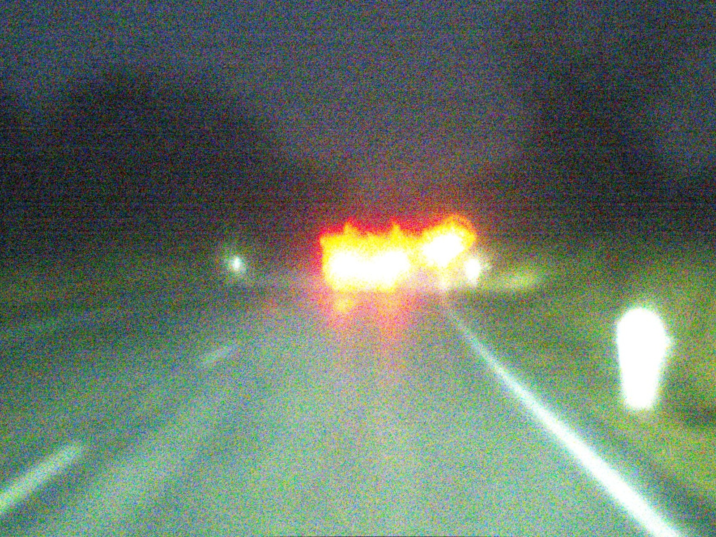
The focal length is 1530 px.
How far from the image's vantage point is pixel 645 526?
8.55m

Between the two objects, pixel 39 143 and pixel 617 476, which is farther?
pixel 39 143

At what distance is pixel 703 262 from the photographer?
31779 millimetres

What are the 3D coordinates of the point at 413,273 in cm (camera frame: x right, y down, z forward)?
(155, 14, 4295)

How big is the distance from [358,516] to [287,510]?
62 cm

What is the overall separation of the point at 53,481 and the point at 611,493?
11.6ft

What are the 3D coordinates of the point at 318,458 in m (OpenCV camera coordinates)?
(-0.28, 1.34, 10.95)

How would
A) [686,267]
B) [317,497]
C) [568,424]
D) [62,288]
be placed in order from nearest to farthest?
[317,497] → [568,424] → [686,267] → [62,288]

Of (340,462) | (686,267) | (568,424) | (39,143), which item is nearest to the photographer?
(340,462)

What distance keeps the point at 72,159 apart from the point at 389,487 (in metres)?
44.6

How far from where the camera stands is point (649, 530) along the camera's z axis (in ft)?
27.4

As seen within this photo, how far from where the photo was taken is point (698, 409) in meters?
14.3

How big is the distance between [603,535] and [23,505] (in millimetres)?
3300

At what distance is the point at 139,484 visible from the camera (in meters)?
9.42

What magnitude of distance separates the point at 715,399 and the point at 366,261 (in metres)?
26.8

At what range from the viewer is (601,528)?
8.16 metres

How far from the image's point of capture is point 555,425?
43.6 feet

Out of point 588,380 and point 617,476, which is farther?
point 588,380

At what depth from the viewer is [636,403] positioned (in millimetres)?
14300

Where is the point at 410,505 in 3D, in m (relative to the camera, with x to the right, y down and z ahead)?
(0.30, 1.36, 8.87)

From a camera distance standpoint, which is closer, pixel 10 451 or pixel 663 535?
pixel 663 535

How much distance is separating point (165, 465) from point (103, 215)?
4579 centimetres

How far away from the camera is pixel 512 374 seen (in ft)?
59.5
